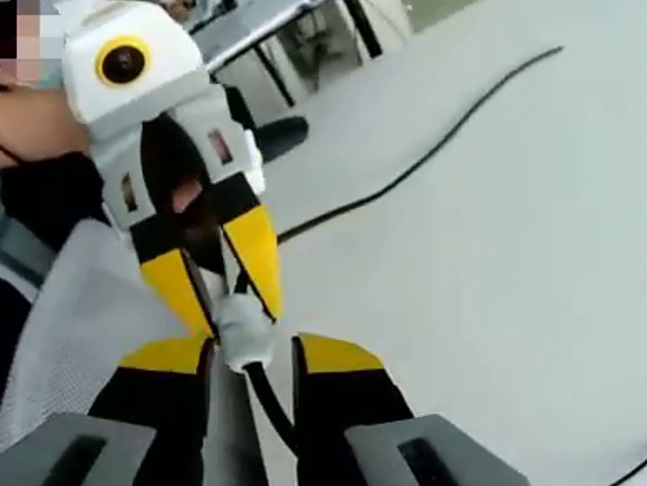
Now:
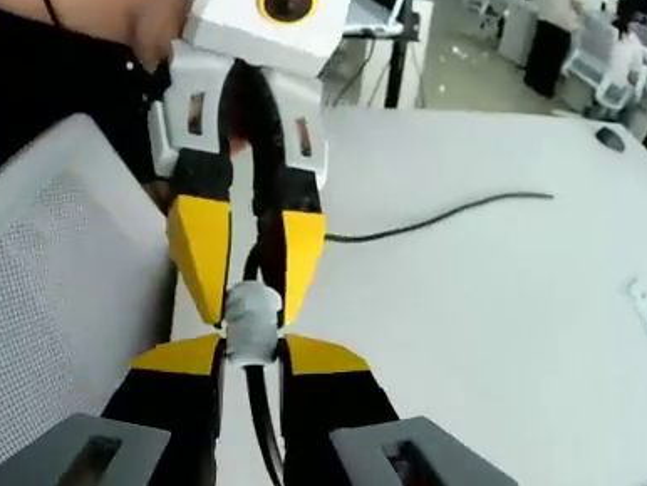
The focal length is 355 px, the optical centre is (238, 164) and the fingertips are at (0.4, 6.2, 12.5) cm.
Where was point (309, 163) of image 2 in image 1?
[233, 167]
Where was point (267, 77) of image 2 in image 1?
[173, 118]
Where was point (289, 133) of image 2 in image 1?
[206, 152]
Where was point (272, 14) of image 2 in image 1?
[118, 81]
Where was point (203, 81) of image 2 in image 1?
[125, 162]
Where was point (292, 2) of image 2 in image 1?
[124, 63]
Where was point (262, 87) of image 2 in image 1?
[173, 130]
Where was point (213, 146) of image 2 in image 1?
[150, 210]
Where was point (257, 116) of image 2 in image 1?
[181, 156]
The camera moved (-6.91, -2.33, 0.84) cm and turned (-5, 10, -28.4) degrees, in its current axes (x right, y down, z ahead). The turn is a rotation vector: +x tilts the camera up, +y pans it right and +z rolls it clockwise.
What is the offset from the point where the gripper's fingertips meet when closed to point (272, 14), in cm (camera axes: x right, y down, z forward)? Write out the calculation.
Match in image 1: (118, 81)
Lens distortion: small
Without the rotation = (118, 81) rotated by (5, -10, 28.4) degrees = (111, -27)
Disparity in x = 111 − 272 = -161 px
Pixels from centre = 111 − 238 = -127 px
Depth = (focal length × move right − pixels from centre × move ahead) ÷ disparity = (355 × (-6.91) − (-127) × 0.84) ÷ (-161) = (-2453.05 − (-106.68)) ÷ (-161) = -2346.37 ÷ (-161) = 14.6 cm
Right of the camera ≈ 1.5 cm
Down from the camera ≈ -6.6 cm
Offset = (right, down, depth) − fingertips = (1.5, -6.6, 14.6) − (0.4, 6.2, 12.5) = (1.1, -12.8, 2.1) cm
Between the fingers? no
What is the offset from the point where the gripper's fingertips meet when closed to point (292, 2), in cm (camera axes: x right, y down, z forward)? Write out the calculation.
Match in image 1: (124, 63)
Lens distortion: significant, but it mostly cancels in the depth
Without the rotation = (124, 63) rotated by (5, -10, 28.4) degrees = (126, -41)
Disparity in x = 126 − 292 = -166 px
Pixels from centre = 126 − 238 = -112 px
Depth = (focal length × move right − pixels from centre × move ahead) ÷ disparity = (355 × (-6.91) − (-112) × 0.84) ÷ (-166) = (-2453.05 − (-94.08)) ÷ (-166) = -2358.97 ÷ (-166) = 14.2 cm
Right of the camera ≈ 2.3 cm
Down from the camera ≈ -7.1 cm
Offset = (right, down, depth) − fingertips = (2.3, -7.1, 14.2) − (0.4, 6.2, 12.5) = (1.9, -13.3, 1.7) cm
Between the fingers? no
